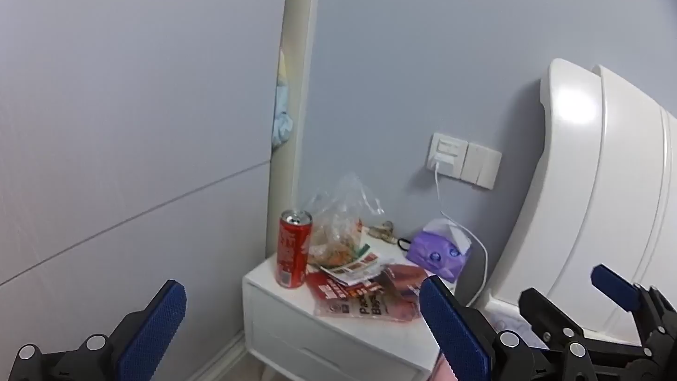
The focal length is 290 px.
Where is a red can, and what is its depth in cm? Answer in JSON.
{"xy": [295, 228], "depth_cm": 49.1}
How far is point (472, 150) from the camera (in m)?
0.574
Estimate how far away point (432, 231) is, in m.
0.624
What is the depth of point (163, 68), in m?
0.372
